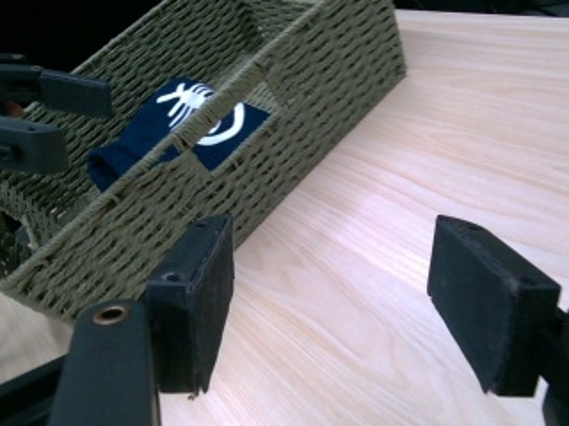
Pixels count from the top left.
Taking depth into account, what's the distance between the surface at (157, 50) and the surface at (63, 84)? (Unit: cm)
=> 27.7
Determine whether the basket wall at pixel (185, 205) is positioned at a distance of less than 20 centimetres from the camera. (Y/N)
=> N.
If I'm looking through this camera, how far away is the surface at (198, 235)? (Unit: cm)
=> 9.0
